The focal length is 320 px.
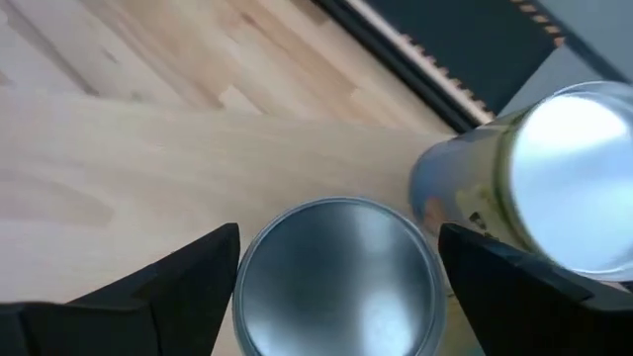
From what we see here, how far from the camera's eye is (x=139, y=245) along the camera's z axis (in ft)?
0.64

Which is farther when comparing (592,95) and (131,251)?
(131,251)

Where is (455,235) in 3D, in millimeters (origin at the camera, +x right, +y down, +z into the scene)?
(43, 17, 98)

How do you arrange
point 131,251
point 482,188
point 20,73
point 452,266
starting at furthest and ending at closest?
point 20,73 → point 131,251 → point 482,188 → point 452,266

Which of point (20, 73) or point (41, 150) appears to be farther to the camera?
point (20, 73)

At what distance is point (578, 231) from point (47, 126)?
27.6 cm

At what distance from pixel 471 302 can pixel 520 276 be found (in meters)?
0.02

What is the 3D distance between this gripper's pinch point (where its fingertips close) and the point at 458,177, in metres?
0.06

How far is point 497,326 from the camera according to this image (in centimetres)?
8.0

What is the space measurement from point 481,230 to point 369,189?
80mm

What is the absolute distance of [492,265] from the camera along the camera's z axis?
0.08 meters

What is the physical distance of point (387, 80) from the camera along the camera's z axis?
0.36 metres

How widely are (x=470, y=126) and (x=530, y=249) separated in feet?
0.90

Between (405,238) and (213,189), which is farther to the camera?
(213,189)

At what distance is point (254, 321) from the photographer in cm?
9.2

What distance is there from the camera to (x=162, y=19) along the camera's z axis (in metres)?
0.36

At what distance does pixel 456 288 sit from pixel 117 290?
3.53 inches

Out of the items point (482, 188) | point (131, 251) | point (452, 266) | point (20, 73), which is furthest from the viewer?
point (20, 73)

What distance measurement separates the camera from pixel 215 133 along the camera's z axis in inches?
7.99

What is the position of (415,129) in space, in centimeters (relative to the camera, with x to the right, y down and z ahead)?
(11.3, -5.6, 35.7)

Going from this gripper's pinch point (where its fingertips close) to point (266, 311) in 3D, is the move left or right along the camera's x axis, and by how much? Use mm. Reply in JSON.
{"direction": "left", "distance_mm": 25}

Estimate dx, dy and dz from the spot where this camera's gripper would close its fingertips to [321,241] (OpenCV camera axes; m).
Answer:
(-0.008, 0.001, -0.007)

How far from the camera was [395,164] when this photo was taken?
0.20 metres

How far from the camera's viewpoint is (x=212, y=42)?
1.172ft

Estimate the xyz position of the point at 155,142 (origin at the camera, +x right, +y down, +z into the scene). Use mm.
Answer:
(-100, -23, 201)

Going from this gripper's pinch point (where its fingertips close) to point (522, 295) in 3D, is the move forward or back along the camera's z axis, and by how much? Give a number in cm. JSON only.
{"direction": "back", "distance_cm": 3.8}

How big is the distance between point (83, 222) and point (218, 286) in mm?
158
